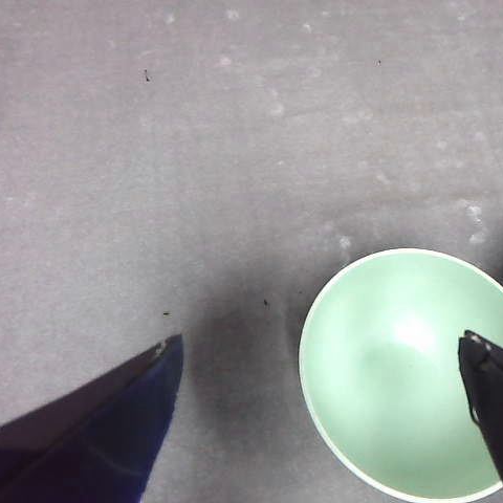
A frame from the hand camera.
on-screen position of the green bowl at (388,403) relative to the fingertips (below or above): Below
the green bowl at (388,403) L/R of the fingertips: Right
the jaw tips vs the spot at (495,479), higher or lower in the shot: Higher
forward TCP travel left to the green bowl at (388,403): 15.8 centimetres
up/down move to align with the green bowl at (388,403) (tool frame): Down: 14.3 centimetres
